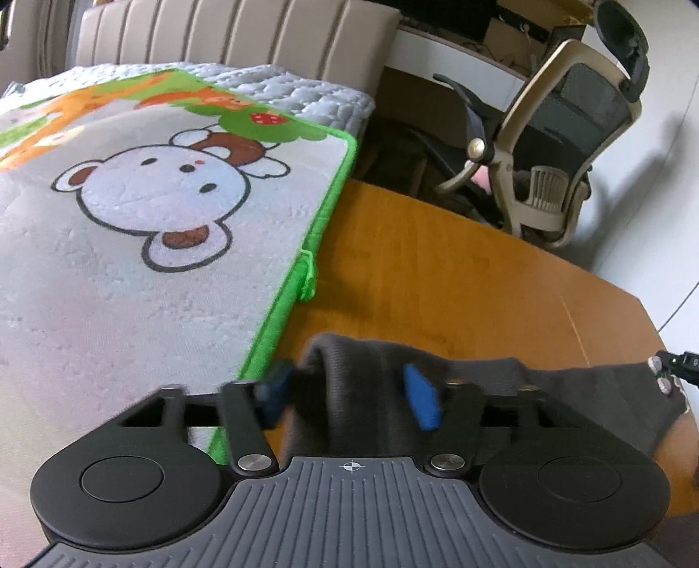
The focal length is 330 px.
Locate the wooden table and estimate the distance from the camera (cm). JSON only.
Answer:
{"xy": [437, 271], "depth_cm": 26.9}

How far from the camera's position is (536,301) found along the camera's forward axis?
28.2 cm

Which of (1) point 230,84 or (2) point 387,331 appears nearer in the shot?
(2) point 387,331

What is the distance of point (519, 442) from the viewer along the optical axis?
2.45 inches

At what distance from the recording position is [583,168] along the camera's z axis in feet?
2.511

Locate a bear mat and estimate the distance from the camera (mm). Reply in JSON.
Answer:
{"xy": [131, 219], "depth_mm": 201}

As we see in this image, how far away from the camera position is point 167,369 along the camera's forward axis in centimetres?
13.9

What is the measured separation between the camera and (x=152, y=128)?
12.82 inches

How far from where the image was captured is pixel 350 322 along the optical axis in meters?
0.203

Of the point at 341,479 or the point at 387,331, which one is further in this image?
the point at 387,331

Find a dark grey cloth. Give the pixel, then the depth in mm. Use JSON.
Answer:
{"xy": [371, 393], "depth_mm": 138}

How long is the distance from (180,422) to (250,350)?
92 millimetres

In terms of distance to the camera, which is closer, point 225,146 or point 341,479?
point 341,479

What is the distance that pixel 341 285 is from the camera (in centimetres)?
22.6

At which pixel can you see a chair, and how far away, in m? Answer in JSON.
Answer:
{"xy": [568, 153], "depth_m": 0.705}

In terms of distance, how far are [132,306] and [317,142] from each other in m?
0.328

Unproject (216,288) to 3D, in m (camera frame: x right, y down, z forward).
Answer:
(-0.081, -0.001, 0.185)

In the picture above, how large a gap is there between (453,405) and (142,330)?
15.4cm

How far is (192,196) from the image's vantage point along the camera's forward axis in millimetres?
245

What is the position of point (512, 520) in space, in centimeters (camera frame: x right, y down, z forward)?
(2.7, 3.9, 4.0)

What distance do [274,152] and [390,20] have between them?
0.846 metres
